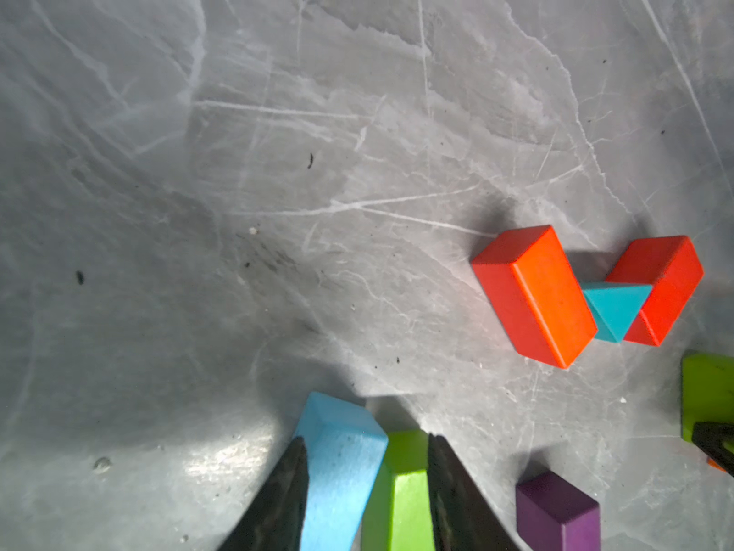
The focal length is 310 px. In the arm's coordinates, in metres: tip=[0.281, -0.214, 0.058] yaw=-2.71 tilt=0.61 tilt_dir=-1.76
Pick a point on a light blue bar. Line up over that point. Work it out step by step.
Light blue bar: at (343, 477)
Spot straight below the gripper: (364, 431)
Gap right in the picture ≈ -0.007 m
Gap up in the picture ≈ -0.013 m
Picture right, in the arm's axes = (cos(yaw), sin(yaw)) = (cos(-2.71), sin(-2.71)) = (-0.908, -0.418)
Picture up, in the arm's axes = (-sin(yaw), cos(yaw)) = (0.418, -0.908)
Move = gap right · picture right + gap up · picture up = -0.007 · (-0.908, -0.418) + (-0.013) · (0.418, -0.908) = (0.001, 0.015) m
Target = tip + move = (0.281, -0.214) + (0.001, 0.015) = (0.282, -0.199) m
Distance to move = √(0.001² + 0.015²) = 0.015 m
Lined up already (within 0.02 m)? 0.015 < 0.02, so yes
